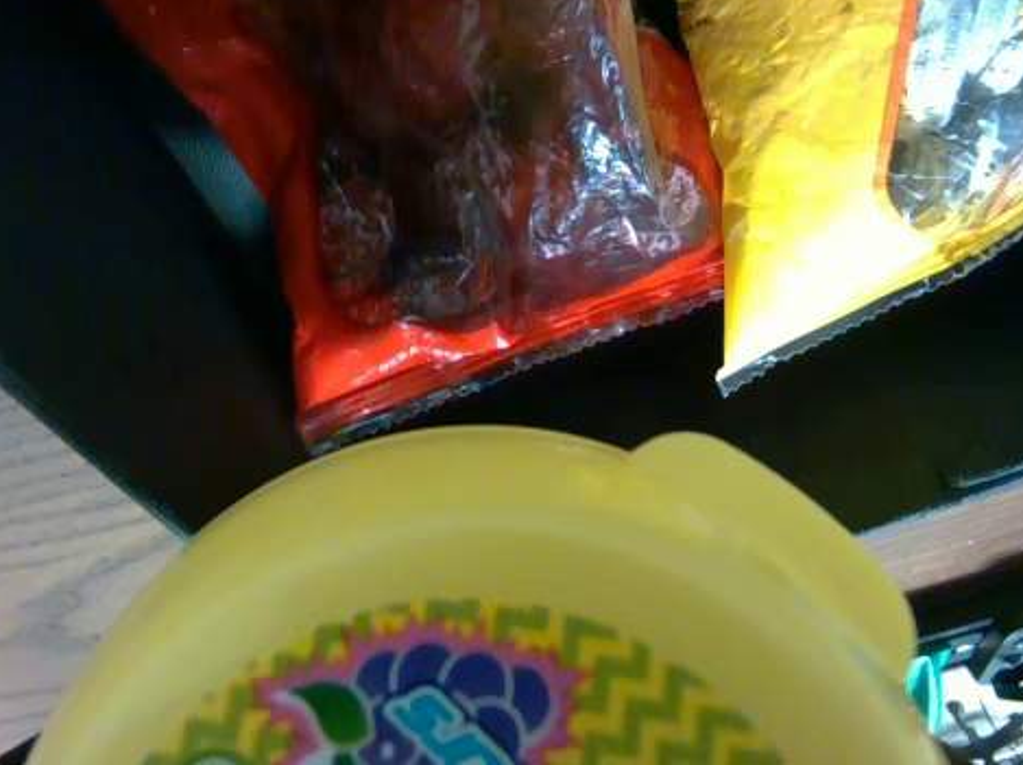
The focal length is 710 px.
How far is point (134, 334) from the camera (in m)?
0.097
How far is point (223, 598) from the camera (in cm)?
6.8
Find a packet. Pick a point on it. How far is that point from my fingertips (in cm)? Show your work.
Where the fingertips would meet: pixel (477, 624), depth ≈ 9.5 cm
Packet: pixel (463, 129), depth ≈ 10.5 cm
Ahead = object depth - fingertip depth = 10.5 - 9.5 = 1.0 cm
Right of the fingertips ≈ -0.2 cm
Down from the fingertips ≈ -7.0 cm
Total distance = sqrt(ahead^2 + right^2 + down^2) = sqrt(1.0^2 + (-0.2)^2 + (-7.0)^2) = 7.1 cm
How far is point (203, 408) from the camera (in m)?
0.109
